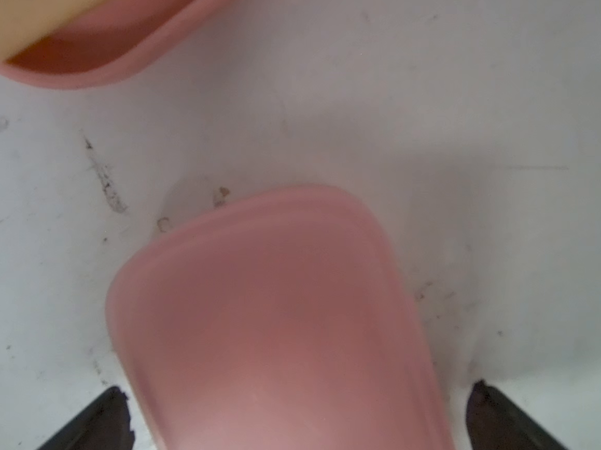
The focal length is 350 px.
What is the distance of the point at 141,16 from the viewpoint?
81mm

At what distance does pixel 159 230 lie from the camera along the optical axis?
9.9cm

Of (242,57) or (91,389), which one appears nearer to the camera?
(242,57)

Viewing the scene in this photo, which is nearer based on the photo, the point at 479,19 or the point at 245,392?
the point at 479,19

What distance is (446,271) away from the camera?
3.81 inches

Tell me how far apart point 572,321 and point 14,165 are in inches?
6.27

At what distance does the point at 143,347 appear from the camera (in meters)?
0.104

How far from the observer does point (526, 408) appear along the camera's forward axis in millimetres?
105

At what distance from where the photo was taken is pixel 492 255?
3.74 inches

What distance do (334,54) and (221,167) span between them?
0.131ft

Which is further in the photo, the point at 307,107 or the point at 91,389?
the point at 91,389

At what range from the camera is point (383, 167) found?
0.092 meters

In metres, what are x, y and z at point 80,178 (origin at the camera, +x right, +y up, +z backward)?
(-0.062, 0.012, -0.096)

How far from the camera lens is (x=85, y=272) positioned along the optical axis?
0.103 metres

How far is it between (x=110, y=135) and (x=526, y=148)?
0.109 meters

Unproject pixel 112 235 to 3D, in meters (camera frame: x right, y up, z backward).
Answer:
(-0.054, -0.002, -0.100)

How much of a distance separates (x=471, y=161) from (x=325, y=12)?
51mm

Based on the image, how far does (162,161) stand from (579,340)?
0.124 meters

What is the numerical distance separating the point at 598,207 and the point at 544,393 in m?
0.051

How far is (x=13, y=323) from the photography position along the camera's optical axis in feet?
0.351

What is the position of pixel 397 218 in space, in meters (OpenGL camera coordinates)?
(0.026, 0.002, -0.095)
